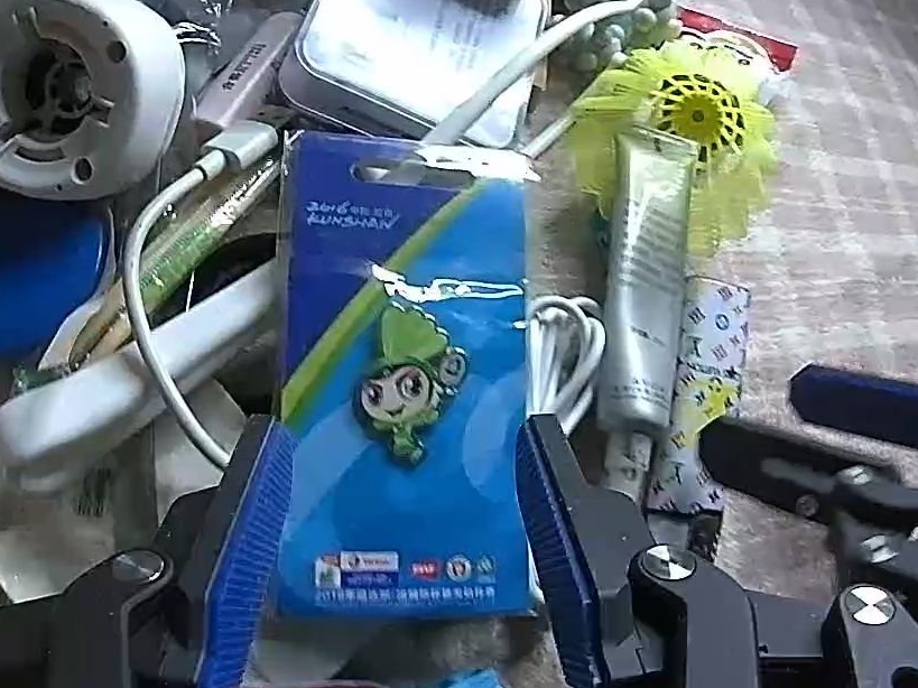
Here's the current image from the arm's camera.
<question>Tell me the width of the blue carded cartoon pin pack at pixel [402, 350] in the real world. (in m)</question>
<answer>roughly 0.054m</answer>
